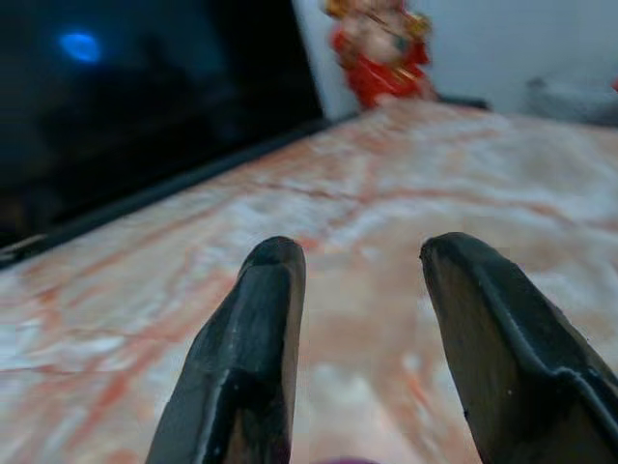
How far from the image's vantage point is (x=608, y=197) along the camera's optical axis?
356 millimetres

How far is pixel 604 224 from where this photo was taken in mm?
328

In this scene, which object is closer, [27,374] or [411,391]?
[411,391]

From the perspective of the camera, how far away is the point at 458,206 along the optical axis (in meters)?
0.40

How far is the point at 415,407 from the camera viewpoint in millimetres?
238

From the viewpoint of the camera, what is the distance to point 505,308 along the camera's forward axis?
0.211 feet

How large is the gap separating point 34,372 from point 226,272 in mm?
202

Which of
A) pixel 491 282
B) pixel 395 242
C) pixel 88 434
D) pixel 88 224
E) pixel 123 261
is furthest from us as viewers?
pixel 88 224

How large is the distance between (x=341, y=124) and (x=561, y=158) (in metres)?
0.45

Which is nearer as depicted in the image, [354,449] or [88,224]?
[354,449]

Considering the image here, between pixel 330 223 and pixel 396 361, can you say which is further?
pixel 330 223

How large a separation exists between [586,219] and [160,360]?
1.304ft

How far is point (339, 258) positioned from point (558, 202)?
220 mm

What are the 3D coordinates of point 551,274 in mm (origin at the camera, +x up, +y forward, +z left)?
(-35, 296, -188)

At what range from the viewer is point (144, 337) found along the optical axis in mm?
362

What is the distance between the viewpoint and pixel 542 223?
0.35 metres

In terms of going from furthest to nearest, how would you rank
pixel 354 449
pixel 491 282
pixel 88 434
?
pixel 88 434 → pixel 354 449 → pixel 491 282

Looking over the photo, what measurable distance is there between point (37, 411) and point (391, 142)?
20.93 inches

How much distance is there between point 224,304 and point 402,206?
0.38 meters

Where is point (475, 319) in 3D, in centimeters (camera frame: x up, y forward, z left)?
(-1.7, 7.2, -3.1)

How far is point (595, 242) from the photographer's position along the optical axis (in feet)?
1.03

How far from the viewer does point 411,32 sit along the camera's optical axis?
121.6 cm

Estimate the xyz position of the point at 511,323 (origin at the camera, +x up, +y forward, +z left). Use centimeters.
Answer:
(-1.5, 6.2, -3.3)
